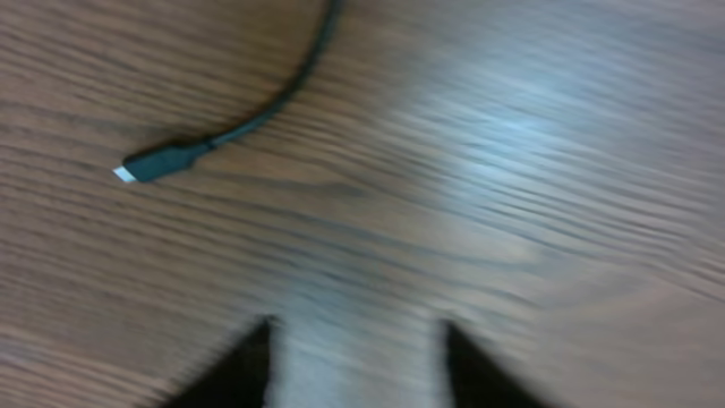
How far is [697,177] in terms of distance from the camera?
0.143 m

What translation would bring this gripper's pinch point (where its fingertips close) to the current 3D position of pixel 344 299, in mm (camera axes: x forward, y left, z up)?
(71, 7, -9)

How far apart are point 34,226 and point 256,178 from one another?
10.8 cm

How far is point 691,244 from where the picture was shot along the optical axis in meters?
0.150

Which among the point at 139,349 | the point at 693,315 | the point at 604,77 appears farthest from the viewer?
the point at 139,349

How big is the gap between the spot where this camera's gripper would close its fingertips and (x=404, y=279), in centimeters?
6.9

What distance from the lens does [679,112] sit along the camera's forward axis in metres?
0.137

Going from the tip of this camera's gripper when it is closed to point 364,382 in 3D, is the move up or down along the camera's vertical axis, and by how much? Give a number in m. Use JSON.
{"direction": "down", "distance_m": 0.052}

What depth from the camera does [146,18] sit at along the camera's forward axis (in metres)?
0.139

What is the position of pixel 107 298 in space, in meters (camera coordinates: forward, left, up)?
(0.174, 0.122, -0.045)

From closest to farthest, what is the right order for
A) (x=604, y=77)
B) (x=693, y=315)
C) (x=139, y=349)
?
1. (x=604, y=77)
2. (x=693, y=315)
3. (x=139, y=349)

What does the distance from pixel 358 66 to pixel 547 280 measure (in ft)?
0.391

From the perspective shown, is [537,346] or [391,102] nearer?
[391,102]

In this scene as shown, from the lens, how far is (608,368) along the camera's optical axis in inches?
6.60

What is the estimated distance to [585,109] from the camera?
0.454ft

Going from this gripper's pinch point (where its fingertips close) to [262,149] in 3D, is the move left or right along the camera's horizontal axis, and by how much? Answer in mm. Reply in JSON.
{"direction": "left", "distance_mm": 40}

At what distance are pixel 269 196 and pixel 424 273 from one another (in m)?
0.074

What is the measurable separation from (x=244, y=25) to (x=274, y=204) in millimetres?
70

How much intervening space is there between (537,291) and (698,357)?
0.080 m

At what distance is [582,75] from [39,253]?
0.804 feet

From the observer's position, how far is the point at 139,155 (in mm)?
152

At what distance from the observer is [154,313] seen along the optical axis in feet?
0.572

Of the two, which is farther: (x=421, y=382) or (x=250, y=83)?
(x=421, y=382)

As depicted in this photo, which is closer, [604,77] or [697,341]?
[604,77]

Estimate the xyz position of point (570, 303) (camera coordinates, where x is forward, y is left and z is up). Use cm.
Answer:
(16.0, -9.1, -4.3)

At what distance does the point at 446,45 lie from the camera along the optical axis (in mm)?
135

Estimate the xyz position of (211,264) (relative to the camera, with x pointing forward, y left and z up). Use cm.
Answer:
(16.5, 6.9, -2.7)
